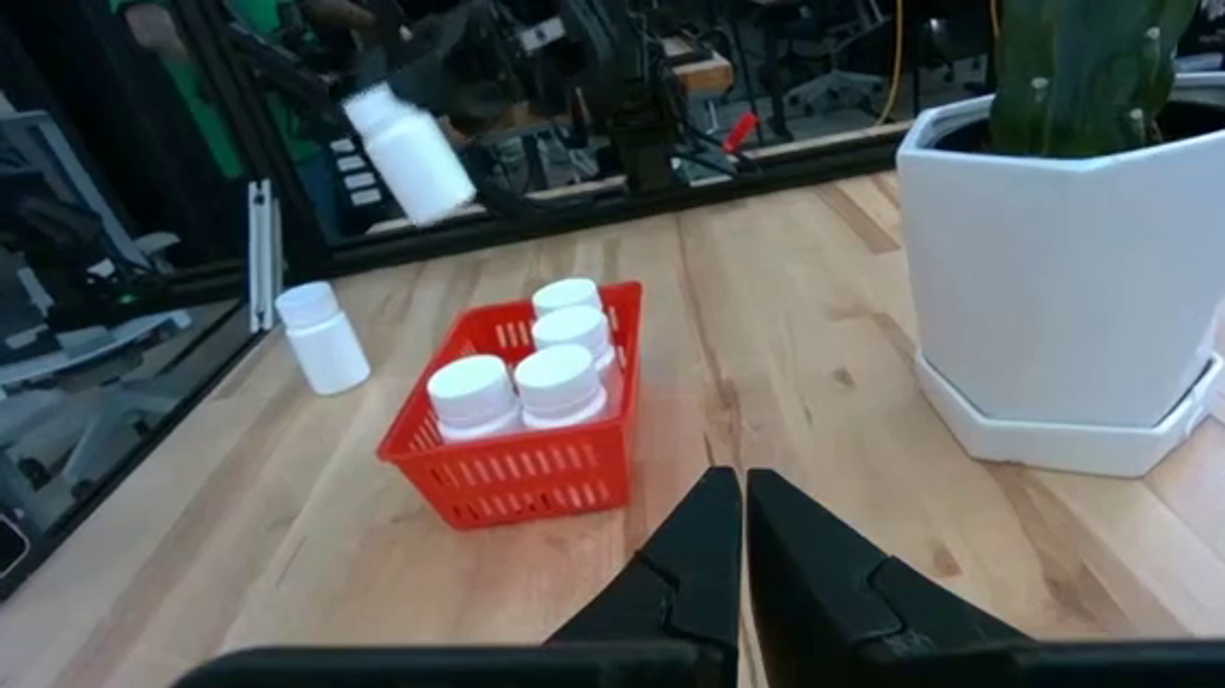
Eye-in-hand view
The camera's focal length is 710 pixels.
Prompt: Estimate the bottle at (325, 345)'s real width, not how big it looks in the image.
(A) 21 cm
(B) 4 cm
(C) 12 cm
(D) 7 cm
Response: B

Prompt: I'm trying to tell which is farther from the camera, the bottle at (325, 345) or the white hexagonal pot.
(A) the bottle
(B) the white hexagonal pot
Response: A

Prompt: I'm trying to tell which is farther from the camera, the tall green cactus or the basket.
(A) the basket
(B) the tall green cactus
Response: A

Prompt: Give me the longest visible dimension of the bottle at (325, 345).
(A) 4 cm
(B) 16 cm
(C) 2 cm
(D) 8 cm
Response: D

